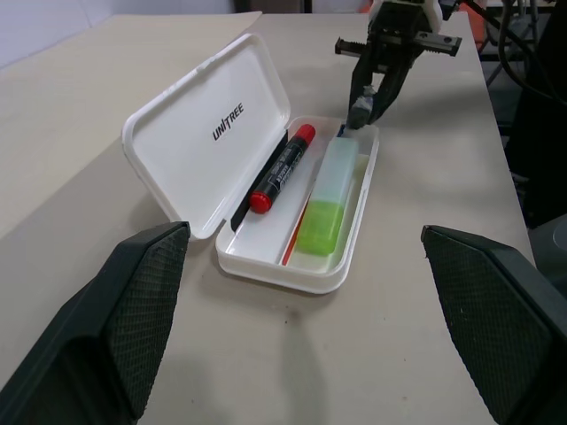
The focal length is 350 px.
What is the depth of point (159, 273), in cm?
7.9
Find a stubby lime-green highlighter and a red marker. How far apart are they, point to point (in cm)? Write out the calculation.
Stubby lime-green highlighter: at (317, 235), depth ≈ 23.3 cm
Red marker: at (262, 198), depth ≈ 25.8 cm
Offset across the image ≈ 4.5 cm
Depth offset = 25.8 − 23.3 = 2.5 cm
Total distance = √(offset across the image² + depth offset²) = √(4.5² + 2.5²) = 5.1 cm
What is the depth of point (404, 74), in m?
0.313
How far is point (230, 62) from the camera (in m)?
0.253
